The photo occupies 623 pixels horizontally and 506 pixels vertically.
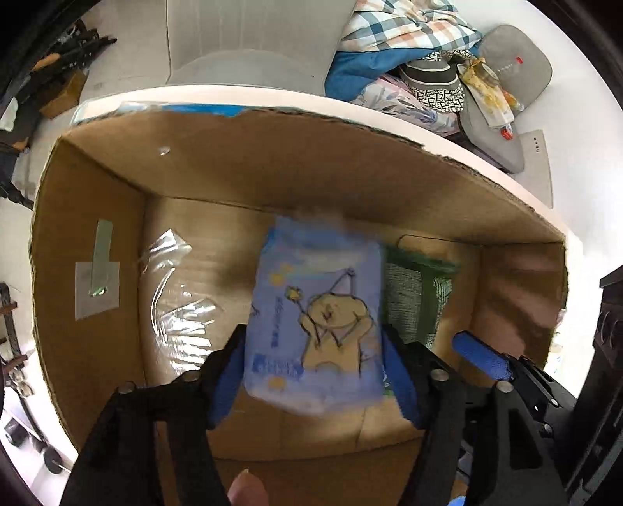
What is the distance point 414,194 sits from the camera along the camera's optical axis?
0.109 metres

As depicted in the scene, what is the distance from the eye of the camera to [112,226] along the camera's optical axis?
0.097 meters

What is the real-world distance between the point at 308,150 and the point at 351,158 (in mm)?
17

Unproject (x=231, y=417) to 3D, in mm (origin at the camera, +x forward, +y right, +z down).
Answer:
(163, -69, 128)

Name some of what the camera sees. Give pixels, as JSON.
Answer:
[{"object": "grey cushion", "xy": [510, 65]}, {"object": "plaid blanket", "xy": [409, 23]}]

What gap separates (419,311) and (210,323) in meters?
0.146

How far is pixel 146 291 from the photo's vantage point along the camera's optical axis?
141 mm

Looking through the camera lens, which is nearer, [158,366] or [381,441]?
[158,366]

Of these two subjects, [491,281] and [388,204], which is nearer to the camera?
[388,204]

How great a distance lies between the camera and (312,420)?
7.12 inches

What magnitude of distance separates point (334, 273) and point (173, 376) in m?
0.148

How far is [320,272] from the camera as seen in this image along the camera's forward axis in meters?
0.130

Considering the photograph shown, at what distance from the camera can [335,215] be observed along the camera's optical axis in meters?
0.160

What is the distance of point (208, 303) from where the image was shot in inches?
6.06

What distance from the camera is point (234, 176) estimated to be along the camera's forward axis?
0.105 m

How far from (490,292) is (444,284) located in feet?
0.315

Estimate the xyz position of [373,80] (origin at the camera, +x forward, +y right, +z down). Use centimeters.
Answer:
(50.4, 16.8, -51.5)

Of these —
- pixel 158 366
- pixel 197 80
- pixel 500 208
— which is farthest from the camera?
pixel 197 80
